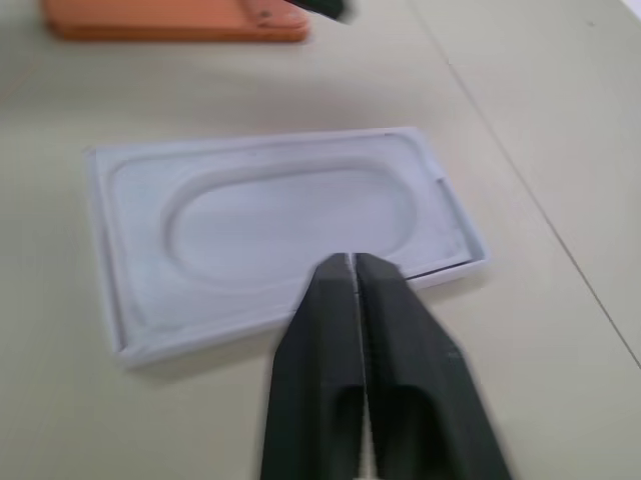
From the camera's point of view, which is nearer: the point at 560,235 or the point at 178,245? The point at 178,245.
At what distance from the camera does the point at 486,111 appear? 307 millimeters.
I need to know: is the point at 448,346 over 100 millimeters from the camera? No.
How far back from the lens is the point at 603,292? 245 millimeters.
Along the viewing direction, how far away is the point at 457,210? 230 millimeters.
Looking at this photo, what's the depth of the point at 592,284? 245 millimeters.
How far is the point at 448,346 from the point at 560,235? 240 millimeters.
